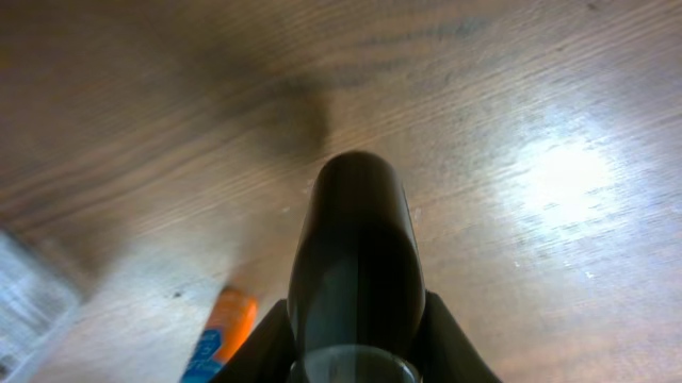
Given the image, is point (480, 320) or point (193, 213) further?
point (480, 320)

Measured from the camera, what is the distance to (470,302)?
0.725 ft

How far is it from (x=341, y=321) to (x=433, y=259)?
0.148m

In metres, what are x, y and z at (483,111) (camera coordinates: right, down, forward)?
(0.068, -0.037, 0.161)

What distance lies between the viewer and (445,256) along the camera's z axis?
0.204 metres

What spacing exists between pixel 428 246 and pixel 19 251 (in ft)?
0.808

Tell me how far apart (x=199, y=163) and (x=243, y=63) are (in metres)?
0.059

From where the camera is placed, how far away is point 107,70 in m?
0.161

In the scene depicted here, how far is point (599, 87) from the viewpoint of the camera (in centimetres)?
15.4

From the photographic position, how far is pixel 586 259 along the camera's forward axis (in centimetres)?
20.0

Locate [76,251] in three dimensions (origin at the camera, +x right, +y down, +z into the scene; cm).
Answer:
(-16.6, 3.9, 21.7)

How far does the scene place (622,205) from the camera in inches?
7.15

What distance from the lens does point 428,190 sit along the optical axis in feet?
0.601

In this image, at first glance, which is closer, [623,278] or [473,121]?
[473,121]

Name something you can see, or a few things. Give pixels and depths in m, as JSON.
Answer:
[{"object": "dark cylinder", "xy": [352, 245], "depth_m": 0.078}]

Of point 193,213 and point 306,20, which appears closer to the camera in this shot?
point 306,20

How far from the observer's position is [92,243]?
0.213m

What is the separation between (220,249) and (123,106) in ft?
0.308
